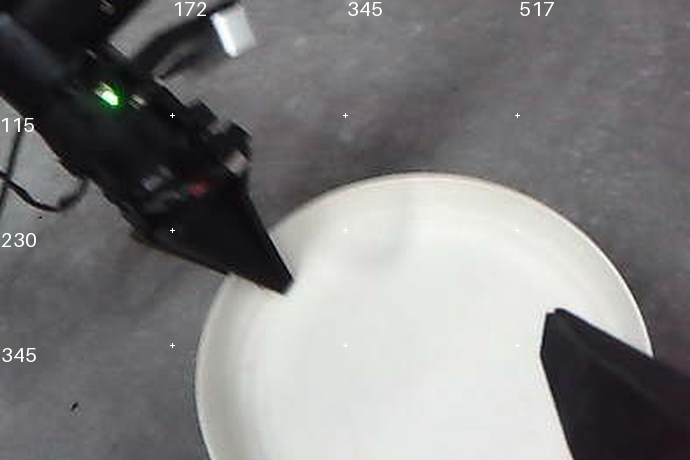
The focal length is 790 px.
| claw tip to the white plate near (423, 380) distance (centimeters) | 31.5 |
